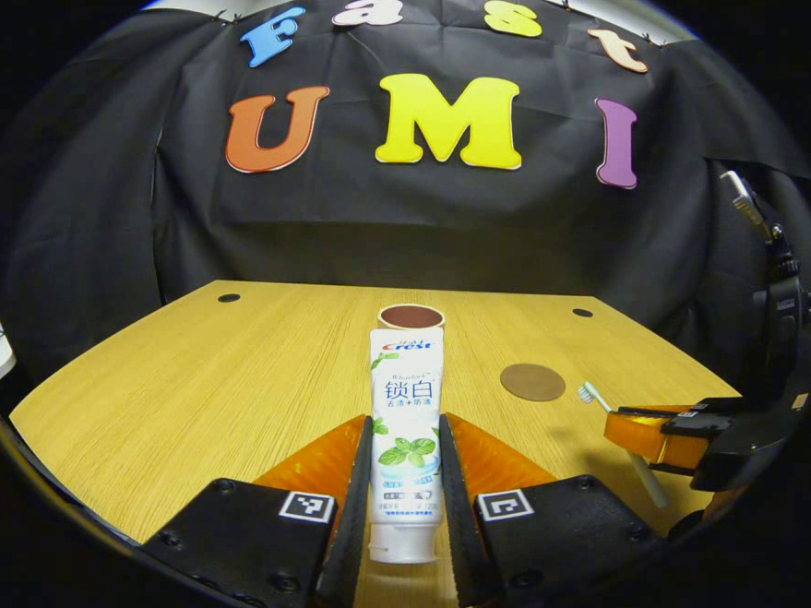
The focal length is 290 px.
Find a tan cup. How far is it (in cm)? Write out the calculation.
Location: (411, 316)
Opposite edges: (377, 316), (443, 316)
Apparent size = 443 - 377 = 66 px
True size: about 7.1 cm
Distance = focal length * true size / apparent size = 290 * 7.1 / 66 = 31.2 cm
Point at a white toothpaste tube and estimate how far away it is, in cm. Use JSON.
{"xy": [405, 423], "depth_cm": 12.4}
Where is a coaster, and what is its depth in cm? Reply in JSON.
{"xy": [531, 382], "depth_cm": 33.7}
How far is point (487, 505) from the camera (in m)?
0.062
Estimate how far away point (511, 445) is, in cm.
24.2
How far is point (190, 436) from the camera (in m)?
0.204
